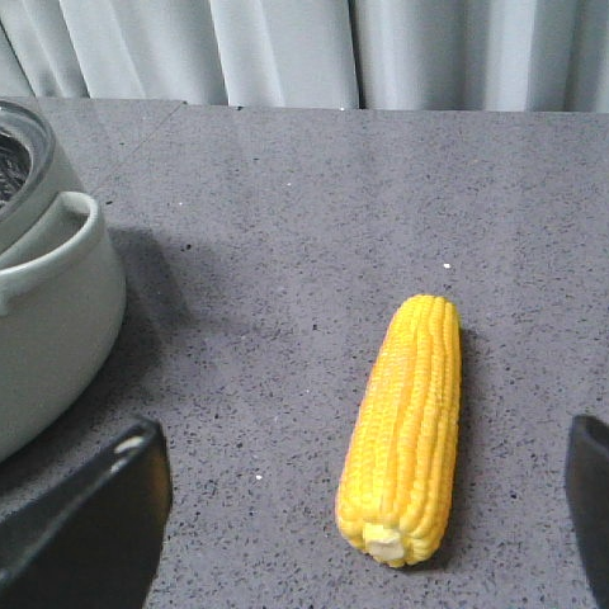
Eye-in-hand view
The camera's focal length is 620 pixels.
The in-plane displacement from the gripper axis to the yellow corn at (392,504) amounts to 1 centimetre to the right and 11 centimetres down.
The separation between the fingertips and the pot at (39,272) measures 23 centimetres.
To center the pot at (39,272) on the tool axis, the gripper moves 15 centimetres left and 2 centimetres down.
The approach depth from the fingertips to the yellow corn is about 12 centimetres.
